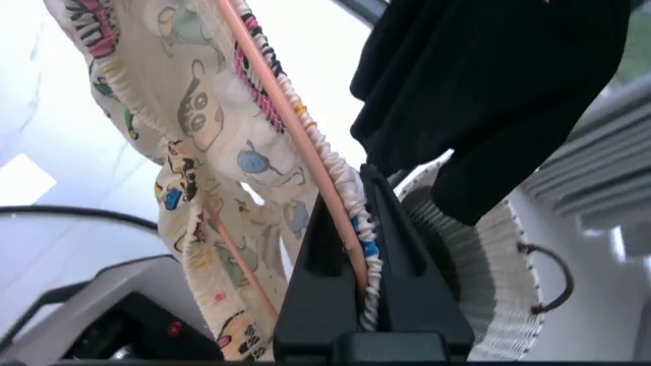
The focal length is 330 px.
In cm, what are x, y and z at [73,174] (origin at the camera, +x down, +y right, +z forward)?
(-2.7, -78.4, 101.0)

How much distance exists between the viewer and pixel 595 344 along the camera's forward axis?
109.3cm

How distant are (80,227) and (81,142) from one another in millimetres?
275

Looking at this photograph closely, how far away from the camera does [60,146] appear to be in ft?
3.362

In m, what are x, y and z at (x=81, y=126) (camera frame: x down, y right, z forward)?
(-0.184, -0.791, 1.053)

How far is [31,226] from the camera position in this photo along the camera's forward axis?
0.950 metres

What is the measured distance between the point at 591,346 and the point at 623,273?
312mm

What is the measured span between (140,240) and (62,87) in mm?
589

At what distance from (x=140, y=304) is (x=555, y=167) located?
1.321 metres

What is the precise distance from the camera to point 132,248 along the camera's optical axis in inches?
38.68

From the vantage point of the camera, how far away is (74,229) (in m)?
0.970

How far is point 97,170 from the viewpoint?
1.024 metres

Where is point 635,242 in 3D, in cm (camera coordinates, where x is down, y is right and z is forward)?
(21.4, 111.6, 115.5)

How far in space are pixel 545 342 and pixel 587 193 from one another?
0.523 meters

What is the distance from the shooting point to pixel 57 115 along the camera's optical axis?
1048mm

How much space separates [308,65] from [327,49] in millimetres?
108

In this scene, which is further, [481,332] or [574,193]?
[574,193]

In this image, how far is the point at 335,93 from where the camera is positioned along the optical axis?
1.198 metres

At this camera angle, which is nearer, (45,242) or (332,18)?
(45,242)

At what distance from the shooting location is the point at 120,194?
1.017 metres
